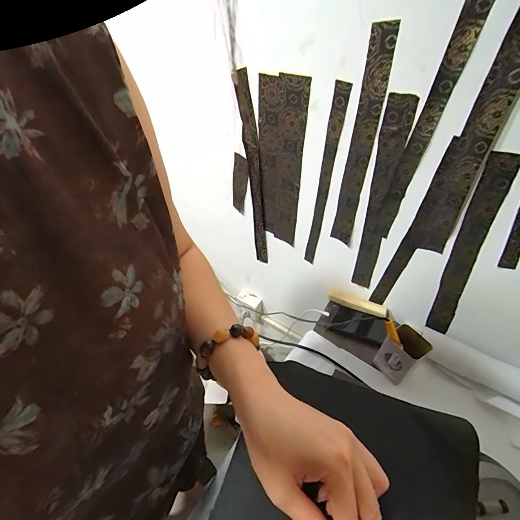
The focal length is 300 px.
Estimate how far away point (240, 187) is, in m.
0.807
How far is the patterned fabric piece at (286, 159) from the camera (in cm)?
71.5
